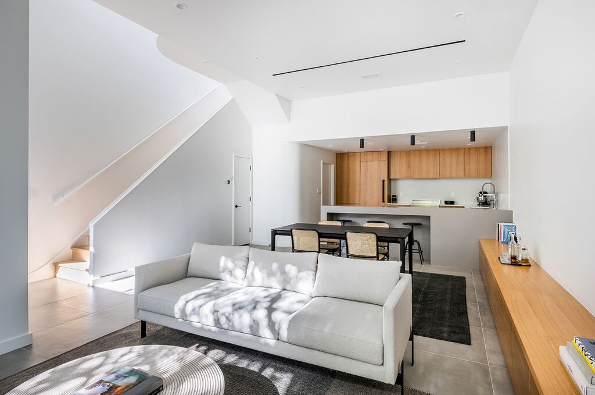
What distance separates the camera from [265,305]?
8.57 feet

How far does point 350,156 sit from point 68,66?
6676 millimetres

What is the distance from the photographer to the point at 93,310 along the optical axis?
12.6 feet

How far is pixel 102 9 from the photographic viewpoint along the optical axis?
573cm

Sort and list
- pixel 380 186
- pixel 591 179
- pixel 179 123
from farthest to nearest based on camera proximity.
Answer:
pixel 380 186 → pixel 179 123 → pixel 591 179

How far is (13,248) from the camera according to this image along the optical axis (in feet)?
9.50

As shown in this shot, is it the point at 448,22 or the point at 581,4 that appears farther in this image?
the point at 448,22

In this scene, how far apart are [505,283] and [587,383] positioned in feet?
5.45

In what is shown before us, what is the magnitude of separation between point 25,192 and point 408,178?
788cm

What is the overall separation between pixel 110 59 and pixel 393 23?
5.01m

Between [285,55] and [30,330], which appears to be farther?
[285,55]

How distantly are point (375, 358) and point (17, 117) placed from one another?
11.8ft

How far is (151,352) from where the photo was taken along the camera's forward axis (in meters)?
2.06

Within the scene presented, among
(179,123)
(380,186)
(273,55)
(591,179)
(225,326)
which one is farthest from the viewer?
(380,186)

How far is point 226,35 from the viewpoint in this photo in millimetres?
4082

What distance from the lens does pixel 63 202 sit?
215 inches

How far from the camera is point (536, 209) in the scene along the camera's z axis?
134 inches

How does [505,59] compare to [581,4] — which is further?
[505,59]

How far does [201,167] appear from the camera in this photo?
6.87 meters

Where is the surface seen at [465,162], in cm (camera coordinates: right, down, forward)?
(402, -85, 777)

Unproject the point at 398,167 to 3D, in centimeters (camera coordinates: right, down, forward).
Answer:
(270, -79, 862)

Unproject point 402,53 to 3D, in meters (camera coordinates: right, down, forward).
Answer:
(1.50, -2.06, 4.63)

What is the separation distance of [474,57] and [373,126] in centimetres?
214
